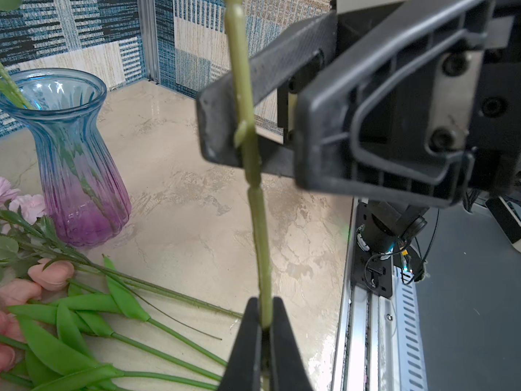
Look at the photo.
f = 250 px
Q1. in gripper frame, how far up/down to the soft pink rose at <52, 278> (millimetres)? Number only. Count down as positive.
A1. 162

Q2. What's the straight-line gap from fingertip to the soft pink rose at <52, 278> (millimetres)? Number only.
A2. 353

